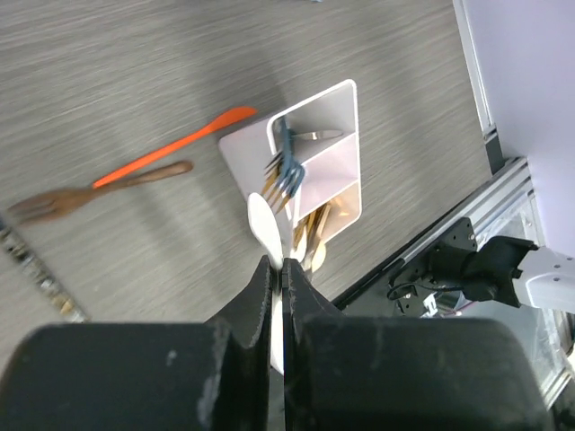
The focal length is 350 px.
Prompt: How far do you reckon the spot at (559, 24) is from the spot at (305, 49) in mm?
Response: 424

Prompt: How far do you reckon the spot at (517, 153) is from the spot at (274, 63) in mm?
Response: 548

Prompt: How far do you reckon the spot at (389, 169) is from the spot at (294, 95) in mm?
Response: 182

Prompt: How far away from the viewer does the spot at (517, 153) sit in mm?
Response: 689

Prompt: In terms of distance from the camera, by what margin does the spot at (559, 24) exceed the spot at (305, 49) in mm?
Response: 112

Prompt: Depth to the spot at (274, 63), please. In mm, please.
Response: 411

